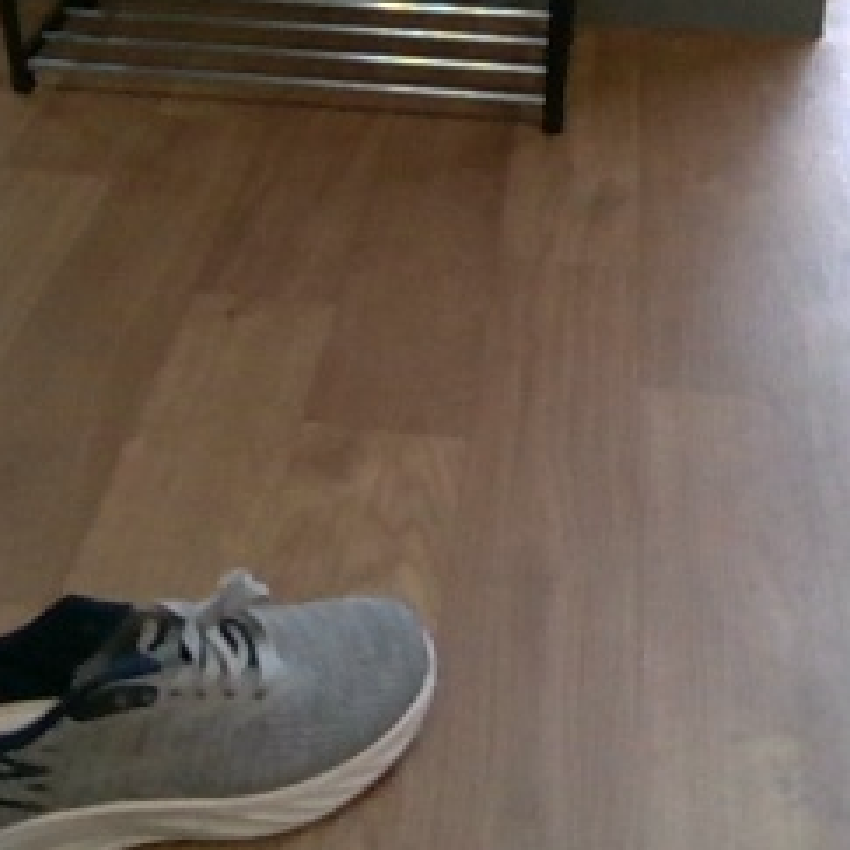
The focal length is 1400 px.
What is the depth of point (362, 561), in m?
0.761
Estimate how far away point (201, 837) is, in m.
0.611
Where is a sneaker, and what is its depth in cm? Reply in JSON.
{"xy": [103, 729], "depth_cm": 59.3}
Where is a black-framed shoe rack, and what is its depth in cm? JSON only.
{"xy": [491, 61], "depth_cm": 129.6}
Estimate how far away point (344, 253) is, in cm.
101.6
